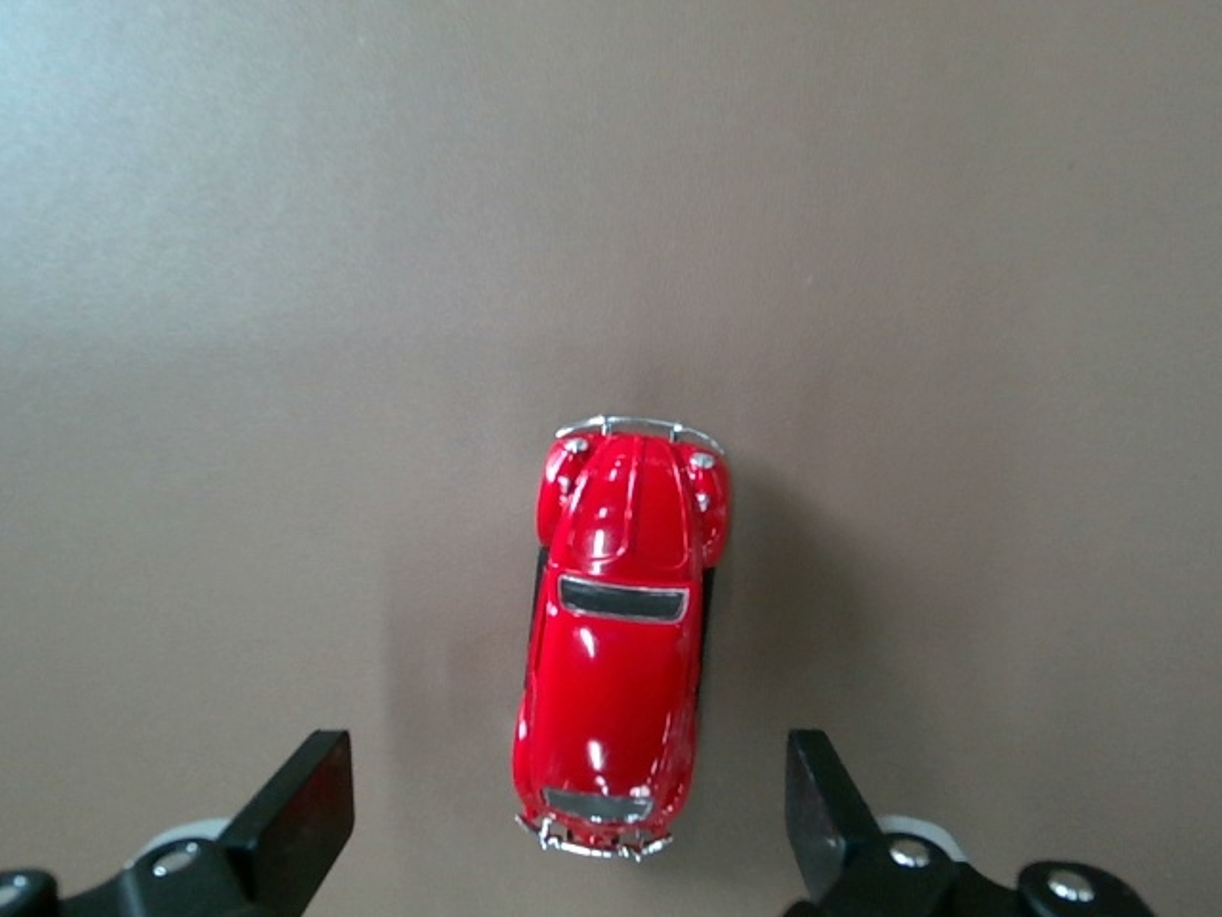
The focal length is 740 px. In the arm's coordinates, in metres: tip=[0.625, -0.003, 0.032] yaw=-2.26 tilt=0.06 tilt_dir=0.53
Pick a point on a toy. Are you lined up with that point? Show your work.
Toy: at (634, 491)
Spot straight below the gripper: (570, 746)
Offset right in the image ~ 0.016 m
Offset up in the image ~ 0.058 m
Image right, in the arm's axes = (cos(yaw), sin(yaw)) = (cos(-2.26), sin(-2.26)) = (-0.636, -0.772)
Image up, in the arm's axes = (-sin(yaw), cos(yaw)) = (0.772, -0.636)
Move = offset right * image right + offset up * image up = 0.016 * (-0.636, -0.772) + 0.058 * (0.772, -0.636) = (0.035, -0.049) m
Target = tip + move = (0.625, -0.003) + (0.035, -0.049) = (0.660, -0.052) m
Length of the move = sqrt(0.035**2 + (-0.049)**2) = 0.060 m
Lined up (within 0.02 m)? 0.060 >= 0.02, so no
